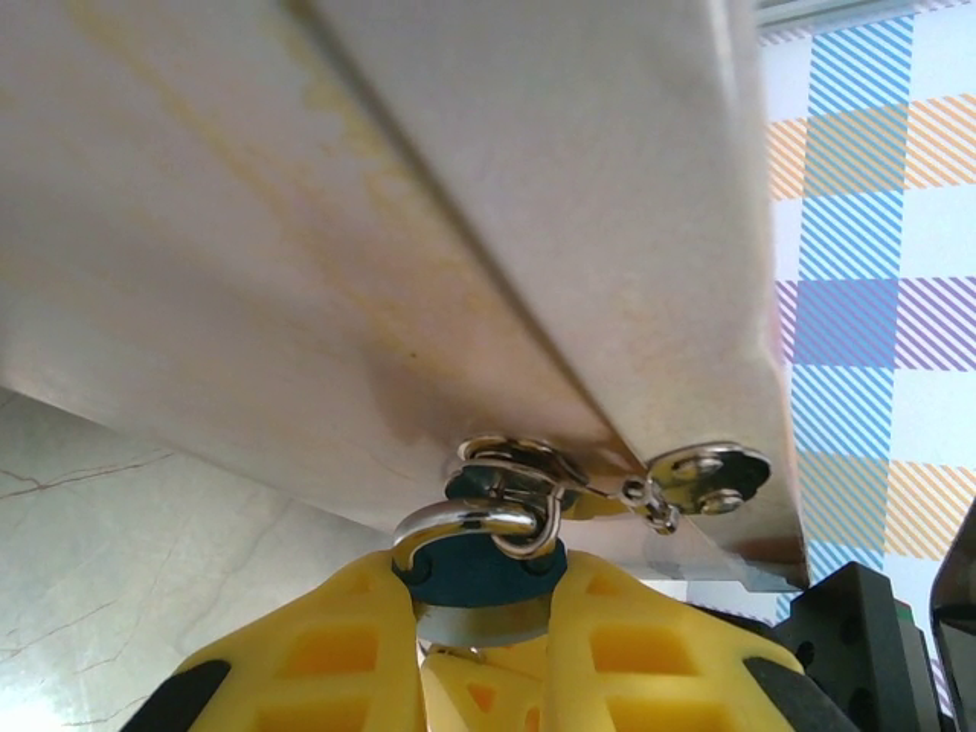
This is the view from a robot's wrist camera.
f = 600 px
Q1. wrist view, how much up or down to line the jaws with the padlock at 481,569? A rough figure will do. Tell me briefly.
A1. 1cm up in the wrist view.

Q2. From the wrist cam's point of view, where is the shackle at 459,523 relative to the gripper's aim, horizontally and vertically? A rough figure will do. Answer in a sentence.
A2. The offset is 0cm to the left and 2cm up.

